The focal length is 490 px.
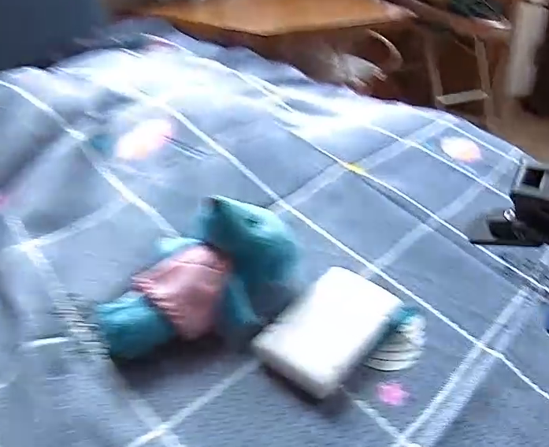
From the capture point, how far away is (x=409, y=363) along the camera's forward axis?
1.018 ft

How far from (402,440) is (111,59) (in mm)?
634

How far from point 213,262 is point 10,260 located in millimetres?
178

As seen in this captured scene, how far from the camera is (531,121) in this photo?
205.7 centimetres

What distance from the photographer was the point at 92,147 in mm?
474

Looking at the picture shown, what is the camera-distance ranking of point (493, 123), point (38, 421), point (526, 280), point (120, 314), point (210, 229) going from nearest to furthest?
point (38, 421) < point (120, 314) < point (210, 229) < point (526, 280) < point (493, 123)

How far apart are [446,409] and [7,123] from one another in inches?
21.58

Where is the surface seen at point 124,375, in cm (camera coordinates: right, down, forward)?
(-9.8, 9.8, 29.3)

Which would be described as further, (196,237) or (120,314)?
(196,237)

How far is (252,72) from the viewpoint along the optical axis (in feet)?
2.742

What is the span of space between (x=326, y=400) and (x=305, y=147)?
11.52 inches

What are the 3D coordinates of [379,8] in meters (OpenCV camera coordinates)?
(0.277, -0.565, 1.148)

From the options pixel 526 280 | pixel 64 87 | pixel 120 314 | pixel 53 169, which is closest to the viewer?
pixel 120 314

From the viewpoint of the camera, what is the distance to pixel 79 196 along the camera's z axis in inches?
16.88

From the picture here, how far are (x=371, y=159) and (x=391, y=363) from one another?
0.268m

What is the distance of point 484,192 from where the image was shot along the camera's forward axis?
49.1 centimetres

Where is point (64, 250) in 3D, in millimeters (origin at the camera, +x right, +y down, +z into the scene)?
(-175, 17, 380)

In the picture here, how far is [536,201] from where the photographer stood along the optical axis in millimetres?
186

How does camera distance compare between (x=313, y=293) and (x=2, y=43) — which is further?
(x=2, y=43)

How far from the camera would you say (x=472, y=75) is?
73.16 inches

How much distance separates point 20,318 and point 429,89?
1.730 metres

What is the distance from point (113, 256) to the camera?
37.9 cm

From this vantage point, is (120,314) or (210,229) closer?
(120,314)
